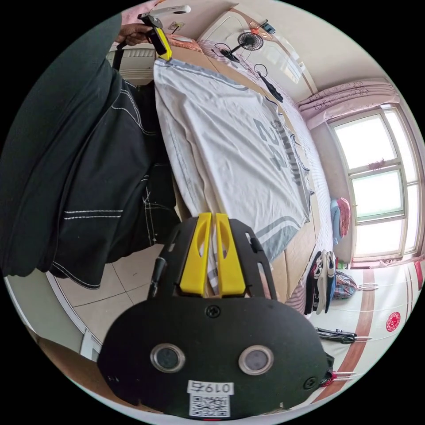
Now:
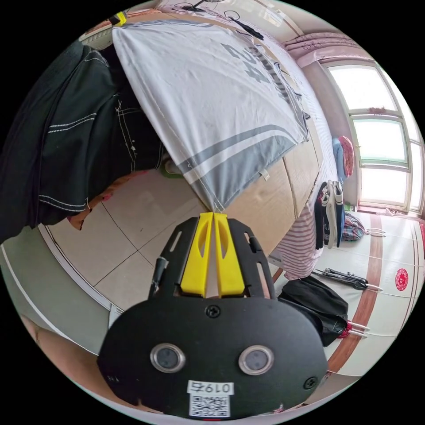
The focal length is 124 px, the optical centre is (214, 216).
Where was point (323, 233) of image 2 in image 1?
[312, 302]
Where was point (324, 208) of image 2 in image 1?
[315, 280]
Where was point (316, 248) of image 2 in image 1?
[305, 313]
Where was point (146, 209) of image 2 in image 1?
[143, 255]
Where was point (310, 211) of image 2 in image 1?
[302, 284]
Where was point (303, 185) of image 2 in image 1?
[299, 266]
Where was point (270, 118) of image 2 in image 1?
[282, 210]
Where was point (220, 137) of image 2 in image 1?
hidden
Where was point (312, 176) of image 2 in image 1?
[308, 253]
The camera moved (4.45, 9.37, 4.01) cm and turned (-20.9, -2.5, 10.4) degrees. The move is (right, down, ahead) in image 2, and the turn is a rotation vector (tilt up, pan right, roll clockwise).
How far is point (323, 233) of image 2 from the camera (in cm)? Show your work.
Same point in image 1: (312, 302)
Lens distortion: too large to triangulate
Depth ≈ 58.2 cm
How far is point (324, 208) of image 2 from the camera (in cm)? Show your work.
Same point in image 1: (315, 280)
Lens distortion: too large to triangulate
Depth ≈ 50.1 cm
